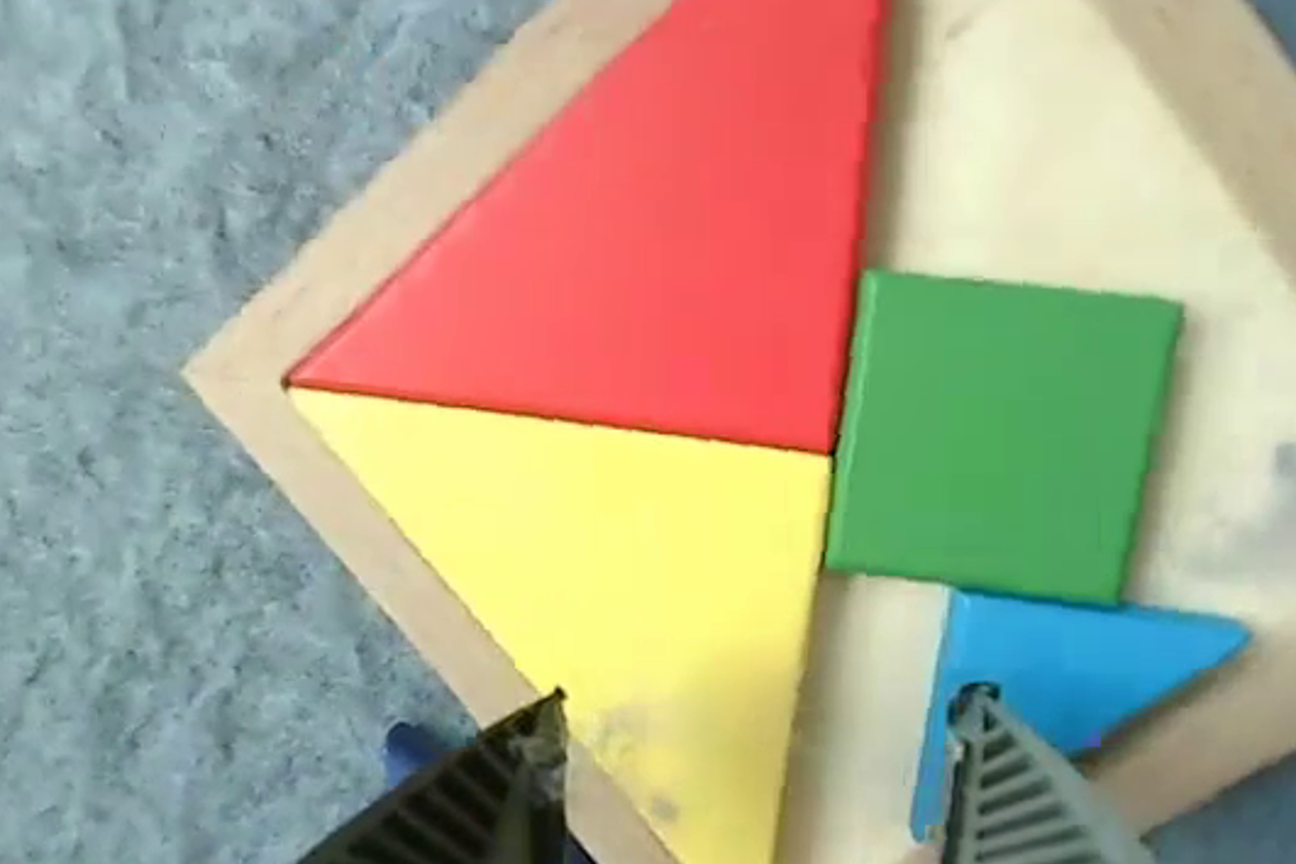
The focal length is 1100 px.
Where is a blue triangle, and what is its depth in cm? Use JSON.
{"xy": [1072, 662], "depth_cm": 13.5}
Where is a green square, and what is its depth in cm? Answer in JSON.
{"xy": [999, 430], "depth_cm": 12.9}
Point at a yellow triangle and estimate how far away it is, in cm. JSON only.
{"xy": [608, 577], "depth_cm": 14.1}
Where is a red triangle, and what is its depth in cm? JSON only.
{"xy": [667, 213], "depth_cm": 12.9}
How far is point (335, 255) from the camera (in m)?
0.139
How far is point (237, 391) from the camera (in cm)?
14.3
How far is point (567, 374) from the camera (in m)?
0.136
